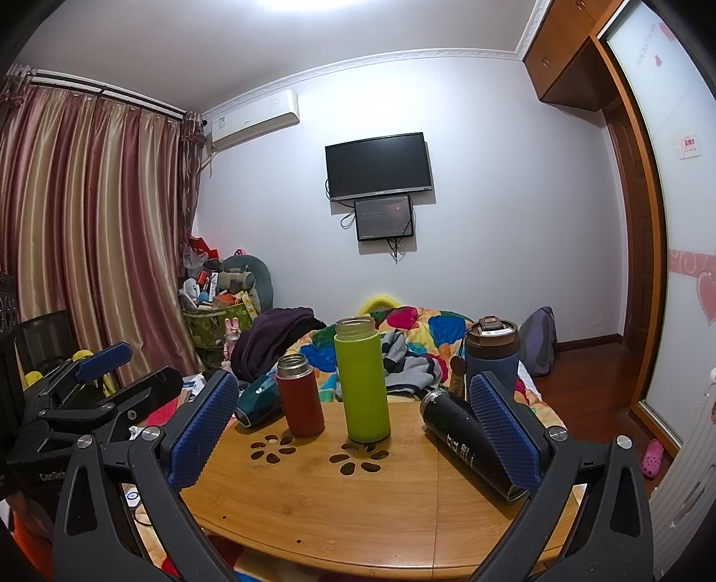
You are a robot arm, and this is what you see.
Could you tell me whether the green bottle would fit into a gap 3.1 cm wide?
No.
How much is the distance from the TV @ <376, 166> to the green bottle @ <359, 354>?
Approx. 177.7 cm.
Quick one: depth of the TV @ <376, 166>?
Approx. 180.7 cm.
